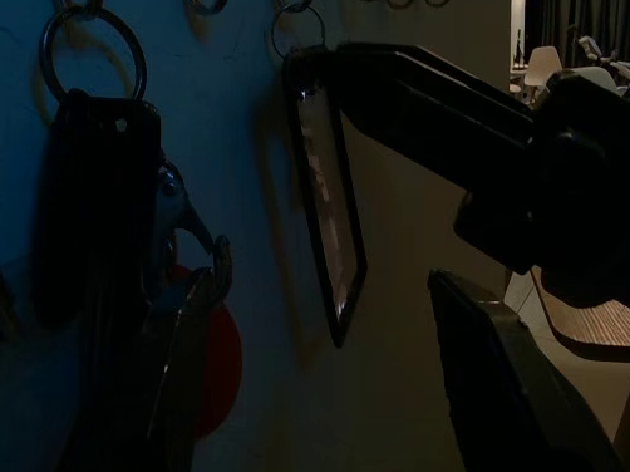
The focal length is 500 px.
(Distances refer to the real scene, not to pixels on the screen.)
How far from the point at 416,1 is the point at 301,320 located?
16.5cm

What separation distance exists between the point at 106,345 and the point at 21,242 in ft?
0.098

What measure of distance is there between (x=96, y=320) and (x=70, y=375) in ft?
0.047

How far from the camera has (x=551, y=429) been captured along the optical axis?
0.069 metres

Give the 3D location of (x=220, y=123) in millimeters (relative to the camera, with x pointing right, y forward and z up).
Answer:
(-29, 151, 34)

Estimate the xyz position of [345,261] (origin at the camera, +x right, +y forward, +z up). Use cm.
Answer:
(1.2, 20.5, -1.0)

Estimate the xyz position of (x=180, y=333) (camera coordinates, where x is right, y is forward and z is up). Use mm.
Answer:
(-23, 83, -16)

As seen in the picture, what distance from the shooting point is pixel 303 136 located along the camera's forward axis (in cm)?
16.6

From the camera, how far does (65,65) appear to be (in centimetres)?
10.3

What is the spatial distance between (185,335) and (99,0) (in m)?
0.071

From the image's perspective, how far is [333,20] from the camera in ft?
0.627

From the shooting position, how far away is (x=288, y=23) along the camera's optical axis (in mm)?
170

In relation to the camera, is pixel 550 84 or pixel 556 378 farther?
pixel 550 84

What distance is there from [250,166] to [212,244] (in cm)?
5.3

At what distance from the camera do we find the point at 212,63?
0.143 metres

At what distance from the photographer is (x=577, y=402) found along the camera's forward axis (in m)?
0.074

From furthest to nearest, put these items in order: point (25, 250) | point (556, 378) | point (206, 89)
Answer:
point (206, 89)
point (25, 250)
point (556, 378)

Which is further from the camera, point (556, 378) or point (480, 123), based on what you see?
point (480, 123)

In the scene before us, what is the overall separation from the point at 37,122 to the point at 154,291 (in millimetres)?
44

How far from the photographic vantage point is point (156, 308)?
0.085 meters

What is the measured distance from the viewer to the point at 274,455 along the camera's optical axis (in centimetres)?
19.8

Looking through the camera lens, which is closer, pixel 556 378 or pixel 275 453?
pixel 556 378

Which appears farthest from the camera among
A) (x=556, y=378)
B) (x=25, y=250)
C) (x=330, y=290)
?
(x=330, y=290)
